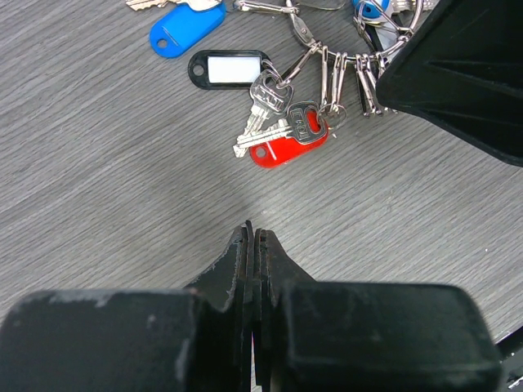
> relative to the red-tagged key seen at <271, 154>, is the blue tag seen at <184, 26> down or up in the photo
Up
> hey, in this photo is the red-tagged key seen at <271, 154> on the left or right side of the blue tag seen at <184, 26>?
Right
